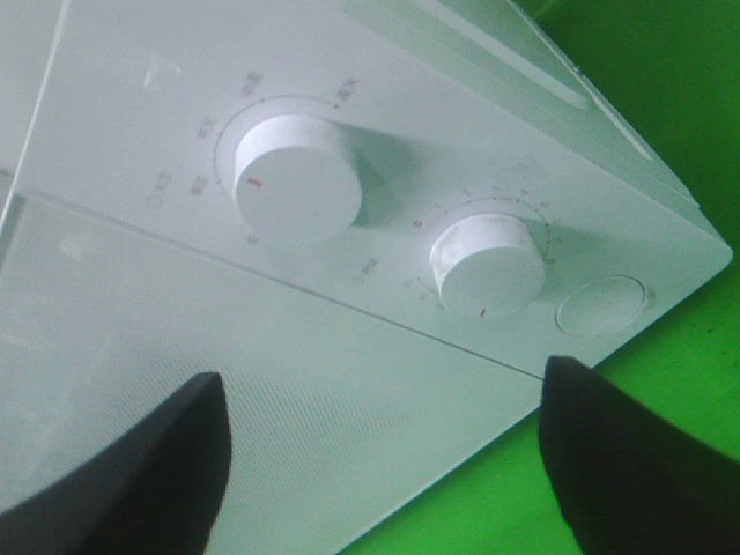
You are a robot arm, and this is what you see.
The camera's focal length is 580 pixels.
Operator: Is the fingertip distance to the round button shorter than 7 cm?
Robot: No
